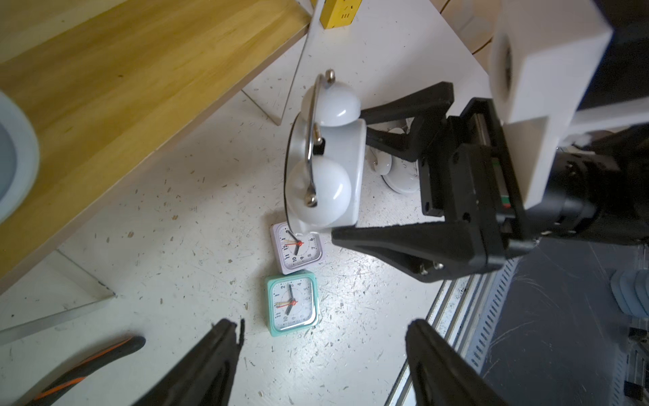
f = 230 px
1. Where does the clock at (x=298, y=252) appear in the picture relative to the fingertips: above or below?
above
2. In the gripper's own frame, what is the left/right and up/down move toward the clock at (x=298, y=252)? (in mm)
left 31 and down 94
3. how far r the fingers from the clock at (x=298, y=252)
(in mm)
193
